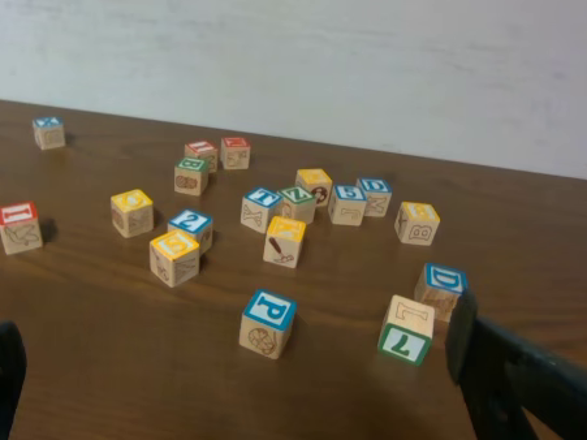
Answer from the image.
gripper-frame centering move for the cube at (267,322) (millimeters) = 22 to the right / 114 down
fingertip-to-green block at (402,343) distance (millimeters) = 234
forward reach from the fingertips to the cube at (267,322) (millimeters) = 148
